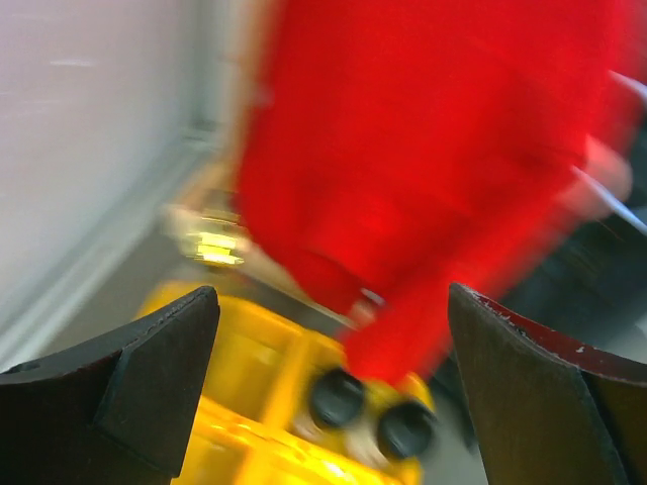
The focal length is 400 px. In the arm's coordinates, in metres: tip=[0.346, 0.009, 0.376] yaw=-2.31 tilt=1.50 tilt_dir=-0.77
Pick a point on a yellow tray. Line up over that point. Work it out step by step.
Yellow tray: pixel (266, 358)
Spot straight below the gripper: (233, 429)
Gap right in the picture ≈ 0.036 m
Gap up in the picture ≈ 0.096 m
Picture right, in the arm's axes = (cos(yaw), sin(yaw)) = (cos(-2.31), sin(-2.31)) = (-0.674, -0.739)
Picture up, in the arm's axes = (-sin(yaw), cos(yaw)) = (0.739, -0.674)
Move = gap right × picture right + gap up × picture up = 0.036 × (-0.674, -0.739) + 0.096 × (0.739, -0.674) = (0.047, -0.091) m
Target = tip + move = (0.346, 0.009) + (0.047, -0.091) = (0.393, -0.082) m
Distance to move = √(0.047² + (-0.091)²) = 0.102 m
Lined up to begin with (within 0.02 m)? 0.102 ≥ 0.02, so no
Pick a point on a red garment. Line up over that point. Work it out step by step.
Red garment: pixel (417, 140)
Spot straight below the gripper: (233, 429)
Gap right in the picture ≈ 0.059 m
Gap up in the picture ≈ 0.123 m
Picture right, in the arm's axes = (cos(yaw), sin(yaw)) = (cos(-2.31), sin(-2.31)) = (-0.674, -0.739)
Picture up, in the arm's axes = (-sin(yaw), cos(yaw)) = (0.739, -0.674)
Move = gap right × picture right + gap up × picture up = 0.059 × (-0.674, -0.739) + 0.123 × (0.739, -0.674) = (0.051, -0.127) m
Target = tip + move = (0.346, 0.009) + (0.051, -0.127) = (0.397, -0.118) m
Distance to move = √(0.051² + (-0.127)²) = 0.137 m
Lined up to begin with (within 0.02 m)? 0.137 ≥ 0.02, so no
